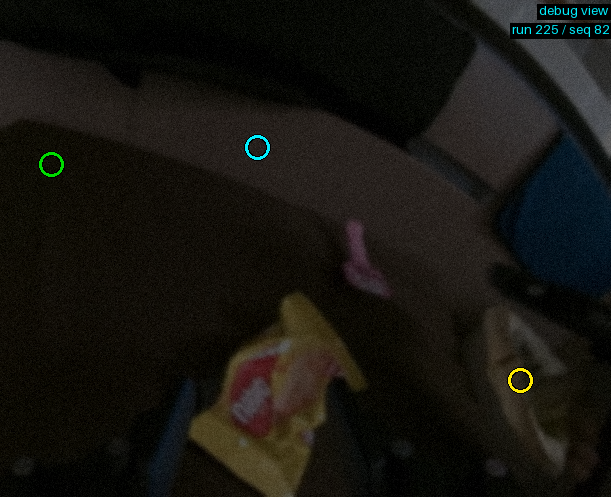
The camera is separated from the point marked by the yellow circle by 27 centimetres.
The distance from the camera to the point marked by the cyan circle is 35 centimetres.
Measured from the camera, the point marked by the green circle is 24 centimetres away.
